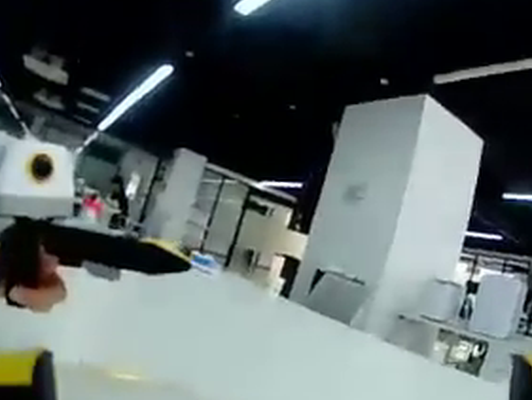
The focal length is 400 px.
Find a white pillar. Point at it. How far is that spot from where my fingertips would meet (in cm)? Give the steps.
Where the fingertips would meet: pixel (316, 350), depth: about 12.8 cm
White pillar: pixel (392, 217), depth: about 303.6 cm
Ahead = object depth - fingertip depth = 303.6 - 12.8 = 290.8 cm
Right of the fingertips: about 84.6 cm
Down from the fingertips: about 17.4 cm
Straight-line distance = sqrt(ahead^2 + right^2 + down^2) = sqrt(290.8^2 + 84.6^2 + 17.4^2) = 303.4 cm
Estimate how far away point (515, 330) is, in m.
2.19
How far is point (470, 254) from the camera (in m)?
5.43
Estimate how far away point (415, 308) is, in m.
2.99
